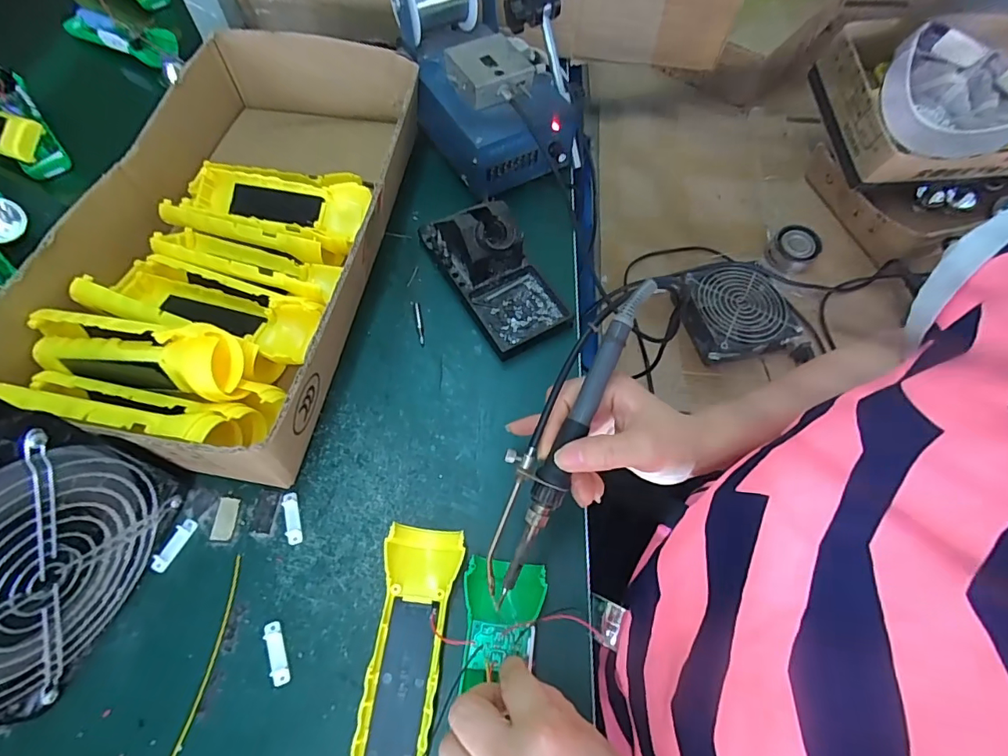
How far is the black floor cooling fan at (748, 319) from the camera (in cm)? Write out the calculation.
Endpoints: (682, 320), (800, 321)
Real size: about 15.3 cm
Size in pixels = sqrt((800 - 682)^2 + (321 - 320)^2) = 118 px
Focal length: about 500 px
Distance from the camera = focal length * real size / size in pixels = 500 * 15.3 / 118 = 64.8 cm
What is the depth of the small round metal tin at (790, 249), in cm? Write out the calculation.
Endpoints: (765, 249), (822, 249)
Real size: about 8.1 cm
Size in pixels = 822 - 765 = 57 px
Distance from the camera = focal length * real size / size in pixels = 500 * 8.1 / 57 = 71.1 cm
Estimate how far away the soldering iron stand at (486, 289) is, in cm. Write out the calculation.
Endpoints: (458, 212), (534, 342)
Real size: about 13.1 cm
Size in pixels = sqrt((534 - 458)^2 + (342 - 212)^2) = 151 px
Distance from the camera = focal length * real size / size in pixels = 500 * 13.1 / 151 = 43.4 cm
